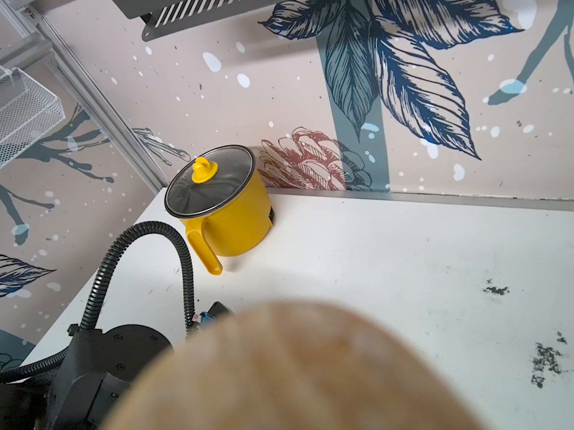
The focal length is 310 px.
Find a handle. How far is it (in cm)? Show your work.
Location: (201, 247)
Opposite edges: (192, 219), (212, 274)
Apparent size = √((212 - 192)² + (274 - 219)²) = 59 px
Physical size ≈ 9.5 cm
Depth = focal length · physical size / apparent size = 310 · 9.5 / 59 = 49.9 cm
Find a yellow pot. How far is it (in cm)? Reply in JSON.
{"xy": [219, 200], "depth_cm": 48.6}
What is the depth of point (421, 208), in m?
0.507
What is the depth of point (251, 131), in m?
0.613
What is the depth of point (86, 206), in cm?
72.3
